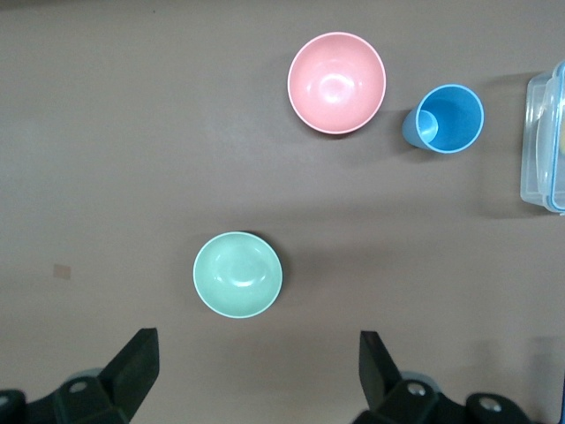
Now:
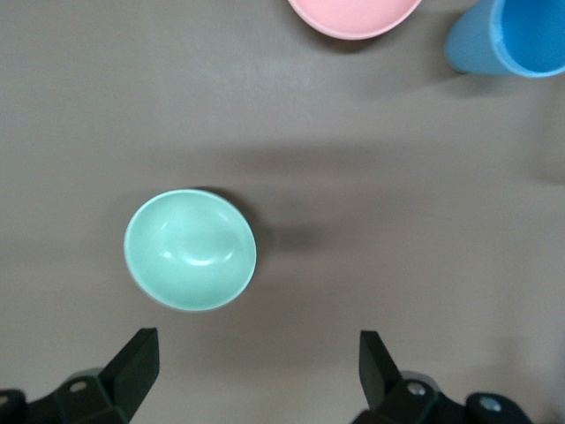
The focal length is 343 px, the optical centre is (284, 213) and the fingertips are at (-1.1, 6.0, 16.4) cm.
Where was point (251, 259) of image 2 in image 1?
[278, 280]
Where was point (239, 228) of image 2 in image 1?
[270, 259]
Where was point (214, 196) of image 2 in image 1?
[253, 236]
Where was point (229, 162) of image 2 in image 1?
[262, 213]
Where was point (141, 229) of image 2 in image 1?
[203, 260]
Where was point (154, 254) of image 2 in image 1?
[211, 278]
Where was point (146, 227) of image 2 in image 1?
[207, 258]
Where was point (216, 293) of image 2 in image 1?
[254, 305]
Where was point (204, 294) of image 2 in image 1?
[245, 306]
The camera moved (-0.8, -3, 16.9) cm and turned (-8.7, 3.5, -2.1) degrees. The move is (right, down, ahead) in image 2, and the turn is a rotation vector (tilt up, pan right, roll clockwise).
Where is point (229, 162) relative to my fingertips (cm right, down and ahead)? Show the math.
In image 1: (262, 213)
Lens distortion: small
Corrected for the turn = (262, 213) rotated by (8.7, -3.5, 2.1) degrees = (241, 159)
Shift in x = 241 - 229 = 12 px
Pixels from centre = 241 - 284 = -43 px
Depth = (focal length * move right - pixels from centre * move ahead) / shift = (343 * (-0.8) - (-43) * 16.9) / 12 = (-274.4 - (-726.7)) / 12 = 452.3 / 12 = 37.7 cm
Right of the camera = (x - centre x) * depth / focal length = (229 - 284) * 37.7 / 343 = -6.0 cm
Down from the camera = (y - centre y) * depth / focal length = (162 - 213) * 37.7 / 343 = -5.6 cm
Offset = (right, down, depth) - fingertips = (-6.0, -5.6, 37.7) - (-1.1, 6.0, 16.4) = (-4.9, -11.6, 21.3) cm
Between the fingers? no
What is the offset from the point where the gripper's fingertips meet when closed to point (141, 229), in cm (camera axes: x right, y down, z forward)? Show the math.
In image 1: (203, 260)
Lens distortion: small
Corrected for the turn = (203, 260) rotated by (8.7, -3.5, 2.1) degrees = (181, 205)
Shift in x = 181 - 141 = 40 px
Pixels from centre = 181 - 284 = -103 px
Depth = (focal length * move right - pixels from centre * move ahead) / shift = (343 * (-0.8) - (-103) * 16.9) / 40 = (-274.4 - (-1740.7)) / 40 = 1466.3 / 40 = 36.7 cm
Right of the camera: about -15.5 cm
Down from the camera: about 1.7 cm
Offset = (right, down, depth) - fingertips = (-15.5, 1.7, 36.7) - (-1.1, 6.0, 16.4) = (-14.4, -4.3, 20.3) cm
Between the fingers? no
